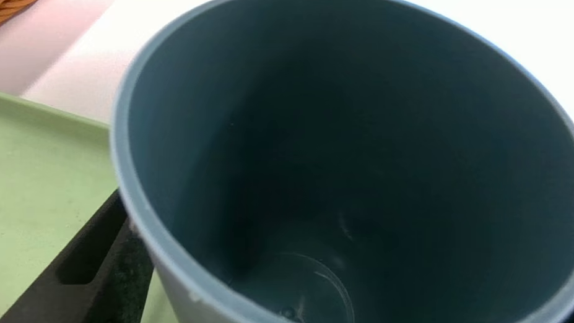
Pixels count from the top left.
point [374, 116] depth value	99 mm
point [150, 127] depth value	67 mm
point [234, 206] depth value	122 mm
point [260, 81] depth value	93 mm
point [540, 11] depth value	314 mm
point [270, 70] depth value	92 mm
